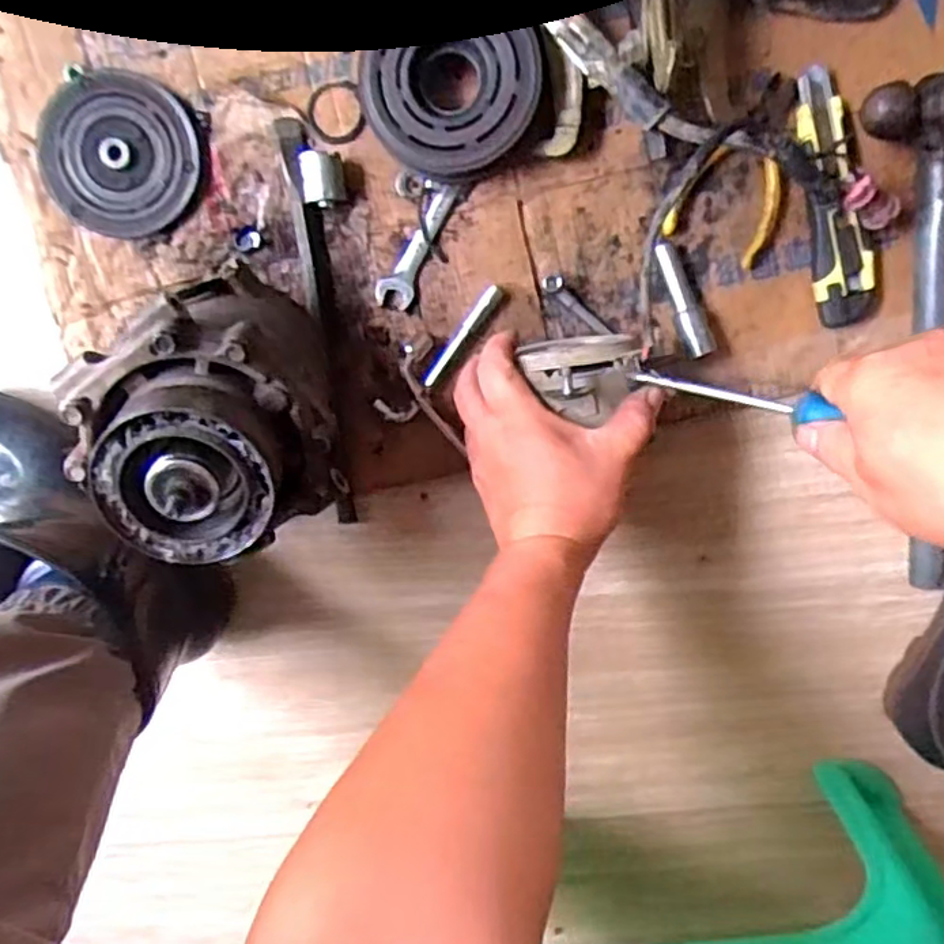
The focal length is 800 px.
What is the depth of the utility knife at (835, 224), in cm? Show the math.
Opposite edges: (821, 65), (850, 326)
Physical size across the line of sight ≈ 17.2 cm
Size in pixels = √((850 − 821)² + (326 − 65)²) = 263 px
Depth = focal length × physical size / size in pixels = 800 × 17.2 / 263 = 52.3 cm
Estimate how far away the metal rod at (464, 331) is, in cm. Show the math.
Opposite edges: (501, 287), (425, 389)
Physical size across the line of sight ≈ 8.8 cm
Size in pixels = √((501 − 425)² + (389 − 287)²) = 127 px
Depth = focal length × physical size / size in pixels = 800 × 8.8 / 127 = 55.4 cm
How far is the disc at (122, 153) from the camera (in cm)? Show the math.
Opposite edges: (36, 158), (209, 158)
Physical size across the line of sight ≈ 11.8 cm
Size in pixels = 209 − 36 = 173 px
Depth = focal length × physical size / size in pixels = 800 × 11.8 / 173 = 54.6 cm
